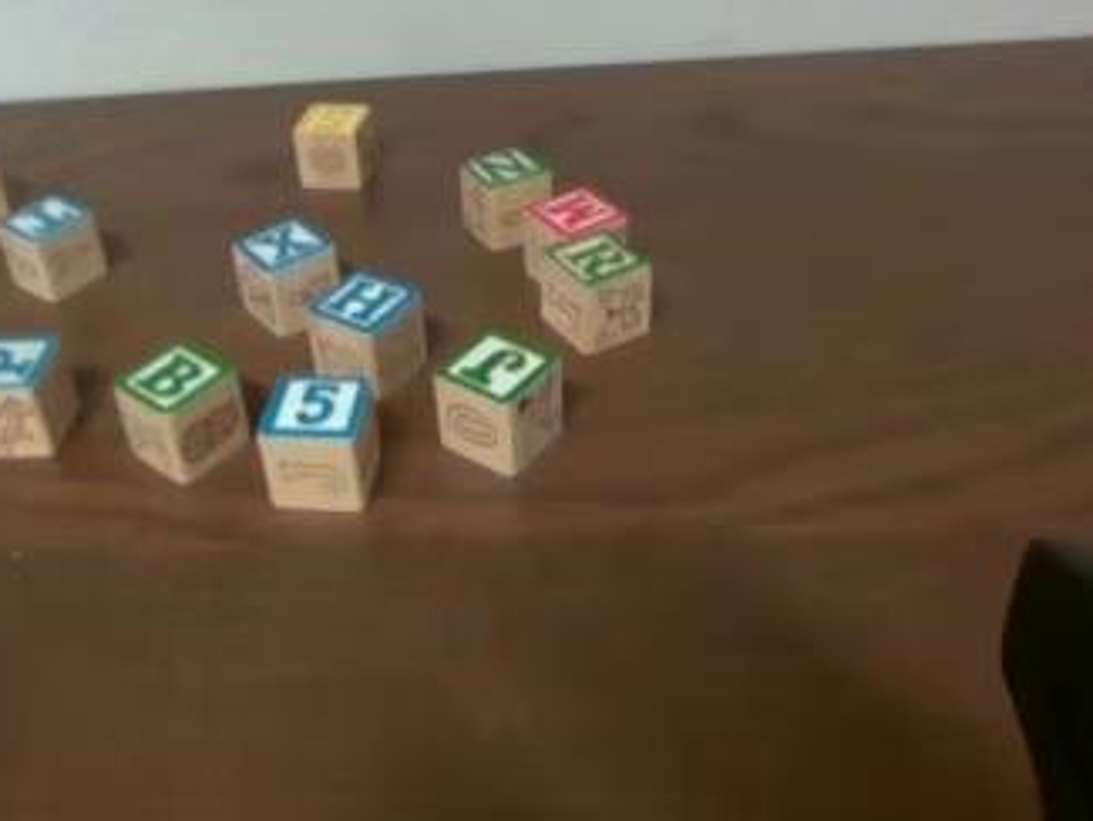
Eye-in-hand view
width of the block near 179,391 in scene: 4 centimetres.
